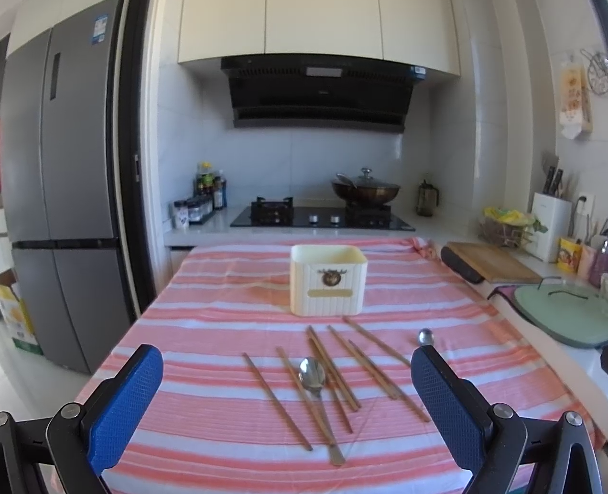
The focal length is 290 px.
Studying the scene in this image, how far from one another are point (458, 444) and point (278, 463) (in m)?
0.309

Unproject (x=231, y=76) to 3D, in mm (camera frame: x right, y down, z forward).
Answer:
(-319, -785, 1163)

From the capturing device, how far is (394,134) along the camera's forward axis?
1.506 metres

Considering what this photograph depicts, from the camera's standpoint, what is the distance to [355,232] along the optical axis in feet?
3.677

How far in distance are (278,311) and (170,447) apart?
1.304ft

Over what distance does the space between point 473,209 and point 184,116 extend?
135.3 cm

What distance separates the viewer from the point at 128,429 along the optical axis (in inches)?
2.71

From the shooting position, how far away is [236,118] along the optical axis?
54.45 inches

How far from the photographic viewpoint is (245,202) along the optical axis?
1.597 metres

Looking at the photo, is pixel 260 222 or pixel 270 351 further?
pixel 260 222

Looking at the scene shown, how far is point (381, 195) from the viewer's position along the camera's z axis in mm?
1222

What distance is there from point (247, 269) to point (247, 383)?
481 mm

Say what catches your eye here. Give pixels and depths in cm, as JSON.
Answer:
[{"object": "chopsticks", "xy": [339, 377], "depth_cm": 44.6}, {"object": "cream utensil holder", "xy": [328, 280], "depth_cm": 60.9}, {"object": "striped tabletop", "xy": [217, 425], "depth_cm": 33.7}]

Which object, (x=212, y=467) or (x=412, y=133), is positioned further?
(x=412, y=133)

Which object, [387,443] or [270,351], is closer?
[387,443]

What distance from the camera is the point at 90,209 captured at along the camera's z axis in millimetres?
945

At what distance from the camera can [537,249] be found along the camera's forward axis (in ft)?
2.920

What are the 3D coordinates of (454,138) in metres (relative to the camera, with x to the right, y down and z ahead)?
(0.727, -0.526, 1.228)
